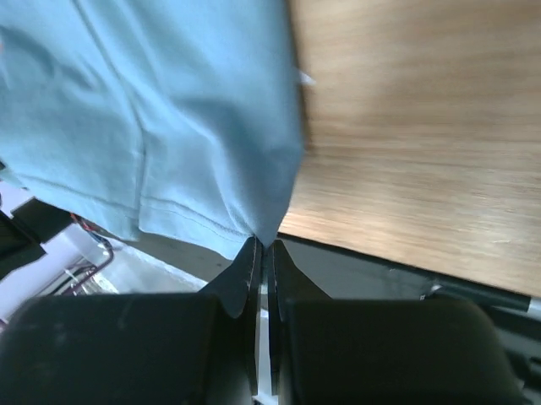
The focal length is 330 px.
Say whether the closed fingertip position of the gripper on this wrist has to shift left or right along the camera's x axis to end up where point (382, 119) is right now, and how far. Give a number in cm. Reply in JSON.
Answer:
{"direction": "right", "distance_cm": 4.3}

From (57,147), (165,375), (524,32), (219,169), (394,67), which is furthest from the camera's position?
(57,147)

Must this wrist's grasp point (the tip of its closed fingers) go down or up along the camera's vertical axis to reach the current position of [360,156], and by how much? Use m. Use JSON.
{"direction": "up", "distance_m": 0.037}

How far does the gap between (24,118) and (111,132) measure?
73 mm

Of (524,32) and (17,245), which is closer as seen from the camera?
(524,32)

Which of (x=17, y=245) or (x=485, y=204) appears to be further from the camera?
(x=17, y=245)

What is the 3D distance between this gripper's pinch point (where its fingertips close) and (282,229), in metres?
0.062

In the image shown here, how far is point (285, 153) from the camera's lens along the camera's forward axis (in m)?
0.150

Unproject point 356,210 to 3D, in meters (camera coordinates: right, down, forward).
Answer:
(0.041, 0.004, 0.160)

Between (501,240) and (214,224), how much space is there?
0.128 meters

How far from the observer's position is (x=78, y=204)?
0.800 ft

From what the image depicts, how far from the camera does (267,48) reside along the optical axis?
0.400ft

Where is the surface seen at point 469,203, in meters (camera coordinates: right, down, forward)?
(0.074, 0.001, 0.122)

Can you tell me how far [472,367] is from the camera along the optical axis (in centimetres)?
3.0

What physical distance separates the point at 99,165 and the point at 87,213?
4.2 cm

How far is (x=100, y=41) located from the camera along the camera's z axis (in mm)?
175

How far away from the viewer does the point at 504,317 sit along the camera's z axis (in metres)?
0.143

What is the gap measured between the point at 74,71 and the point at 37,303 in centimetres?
22.4

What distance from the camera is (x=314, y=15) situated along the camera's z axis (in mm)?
109

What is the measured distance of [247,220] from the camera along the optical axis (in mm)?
146

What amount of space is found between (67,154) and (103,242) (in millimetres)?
379

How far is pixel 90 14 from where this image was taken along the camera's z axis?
0.163m

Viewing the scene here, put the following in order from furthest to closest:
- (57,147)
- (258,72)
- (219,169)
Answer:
(57,147) > (219,169) > (258,72)

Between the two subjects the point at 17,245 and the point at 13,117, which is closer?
the point at 13,117

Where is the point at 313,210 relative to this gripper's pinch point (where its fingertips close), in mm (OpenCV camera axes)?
(25, -13, 30)

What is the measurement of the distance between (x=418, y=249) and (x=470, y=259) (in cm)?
2.2

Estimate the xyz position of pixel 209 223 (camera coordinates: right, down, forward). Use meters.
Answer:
(-0.033, 0.011, 0.177)
